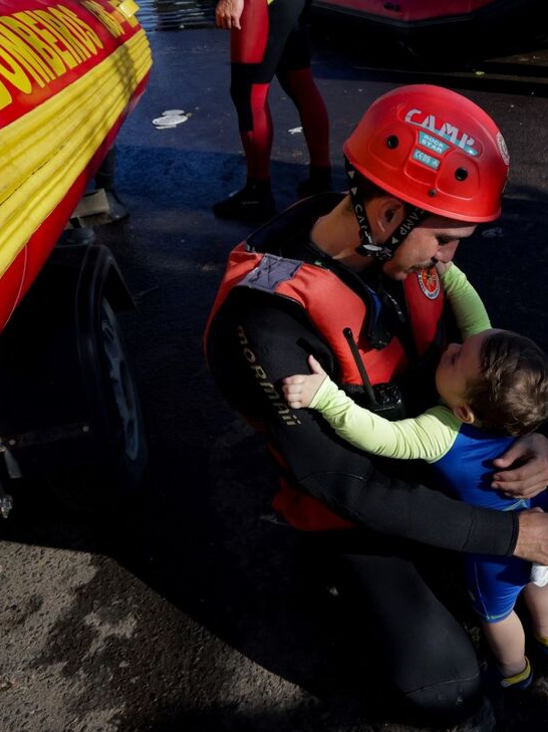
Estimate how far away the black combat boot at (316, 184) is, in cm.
544.5
